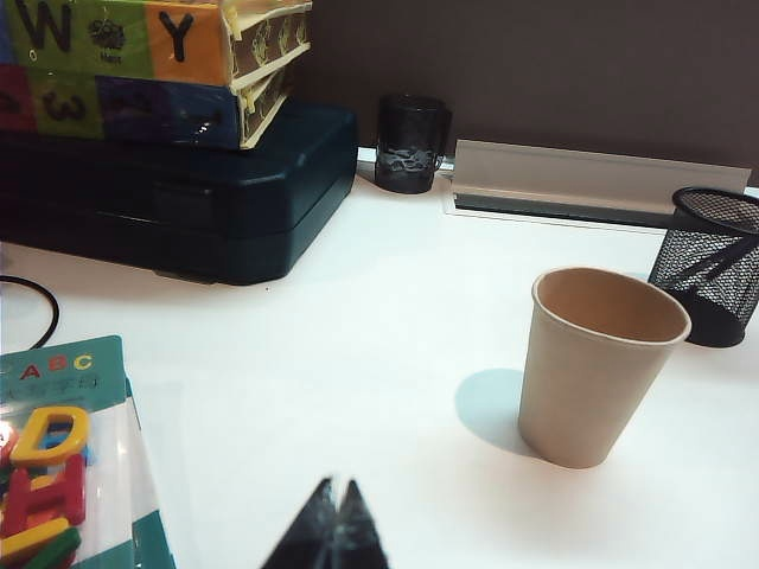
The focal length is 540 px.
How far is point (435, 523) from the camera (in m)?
0.26
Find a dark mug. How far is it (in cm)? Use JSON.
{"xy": [412, 142], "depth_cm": 61.9}
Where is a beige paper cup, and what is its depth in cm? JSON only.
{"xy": [599, 362], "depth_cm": 25.3}
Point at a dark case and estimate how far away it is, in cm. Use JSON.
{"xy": [179, 196], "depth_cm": 39.2}
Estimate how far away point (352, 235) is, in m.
0.53
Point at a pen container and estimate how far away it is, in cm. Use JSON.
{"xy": [718, 267], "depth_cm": 39.1}
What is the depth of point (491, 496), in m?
0.28
